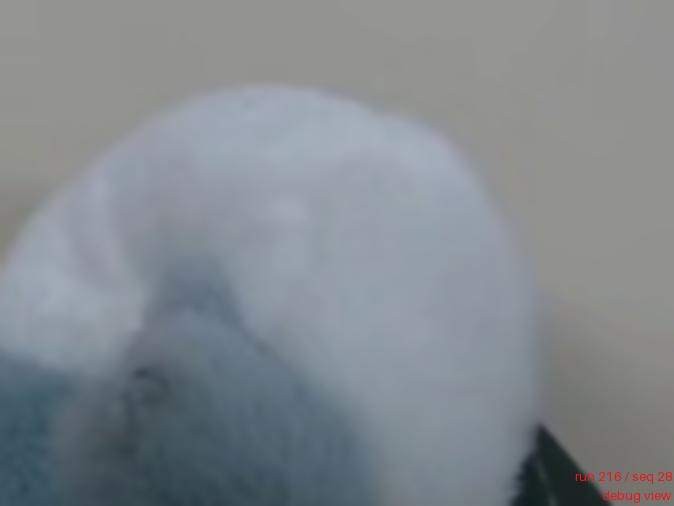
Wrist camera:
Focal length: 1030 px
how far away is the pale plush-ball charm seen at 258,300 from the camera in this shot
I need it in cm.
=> Around 6.9 centimetres.
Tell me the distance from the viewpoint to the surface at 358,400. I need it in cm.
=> Around 6.5 centimetres.
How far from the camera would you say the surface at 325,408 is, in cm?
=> Around 6.4 centimetres.
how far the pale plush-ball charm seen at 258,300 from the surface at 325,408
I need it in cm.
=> Around 1.0 centimetres.
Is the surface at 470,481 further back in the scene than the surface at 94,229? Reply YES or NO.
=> NO.
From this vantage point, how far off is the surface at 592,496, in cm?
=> Around 7.2 centimetres.
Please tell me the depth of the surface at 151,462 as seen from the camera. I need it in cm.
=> Around 6.4 centimetres.
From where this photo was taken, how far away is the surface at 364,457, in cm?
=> Around 6.3 centimetres.
